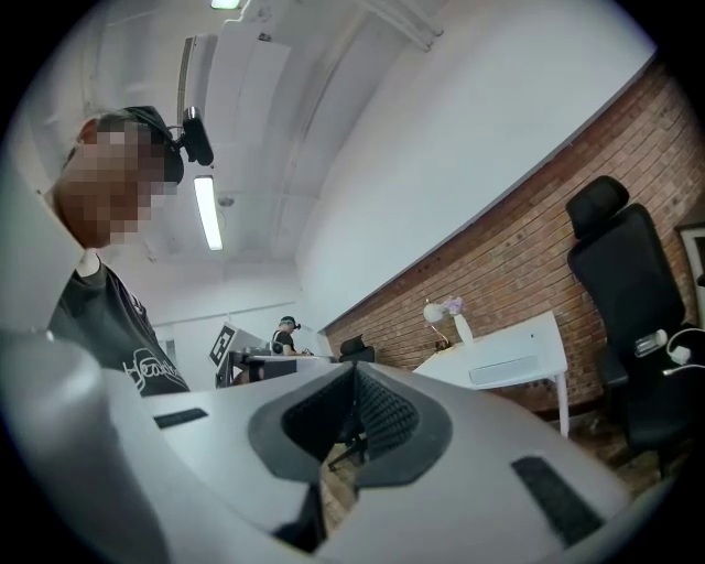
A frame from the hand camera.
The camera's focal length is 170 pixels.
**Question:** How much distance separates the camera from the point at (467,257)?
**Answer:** 0.99m.

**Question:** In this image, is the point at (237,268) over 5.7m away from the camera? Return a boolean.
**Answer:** False

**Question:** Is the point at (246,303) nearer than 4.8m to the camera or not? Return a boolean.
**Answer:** True

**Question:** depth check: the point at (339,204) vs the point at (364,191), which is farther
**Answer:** The point at (339,204).

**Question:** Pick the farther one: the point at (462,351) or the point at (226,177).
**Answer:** The point at (226,177).

